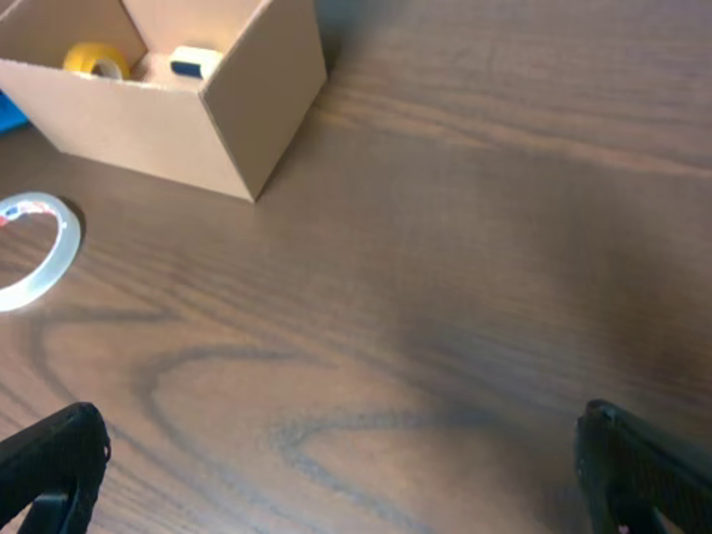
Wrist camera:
Suppose the planner flips the frame vertically. Which side, left or right, holds the yellow tape roll?

left

Someone directly in front of the camera, looking back at it, wants to face the yellow tape roll. Should they turn right or left?

right

